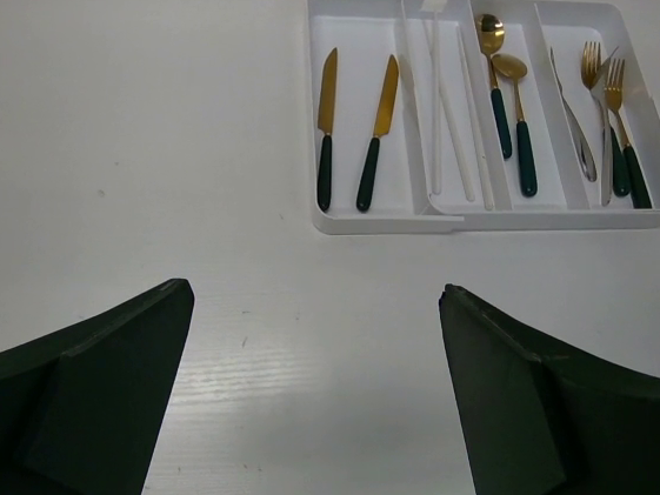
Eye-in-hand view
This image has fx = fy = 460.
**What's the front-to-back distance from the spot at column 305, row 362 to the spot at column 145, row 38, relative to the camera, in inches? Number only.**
3.4

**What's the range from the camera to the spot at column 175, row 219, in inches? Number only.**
16.8

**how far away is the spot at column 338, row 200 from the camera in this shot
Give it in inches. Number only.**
17.7

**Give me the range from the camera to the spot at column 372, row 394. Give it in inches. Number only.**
15.6

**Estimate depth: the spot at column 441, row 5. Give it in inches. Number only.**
20.2

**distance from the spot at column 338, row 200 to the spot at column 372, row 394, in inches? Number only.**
7.1

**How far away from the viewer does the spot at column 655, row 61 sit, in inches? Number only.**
21.7

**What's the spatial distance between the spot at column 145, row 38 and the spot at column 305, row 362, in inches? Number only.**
14.8

